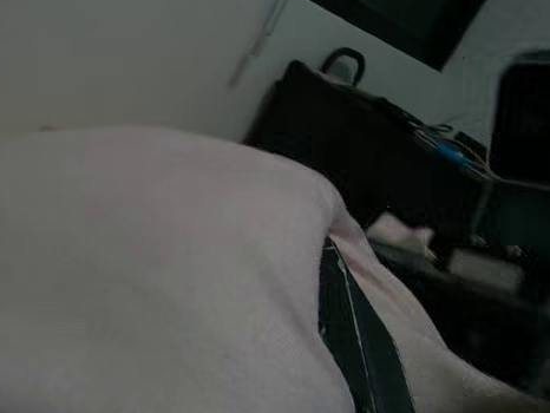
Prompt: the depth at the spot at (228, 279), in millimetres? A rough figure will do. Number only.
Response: 60

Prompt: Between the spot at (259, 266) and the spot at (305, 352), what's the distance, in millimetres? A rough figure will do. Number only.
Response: 12

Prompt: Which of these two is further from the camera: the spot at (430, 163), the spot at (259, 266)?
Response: spot at (430, 163)

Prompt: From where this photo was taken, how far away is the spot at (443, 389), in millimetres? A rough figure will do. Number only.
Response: 84

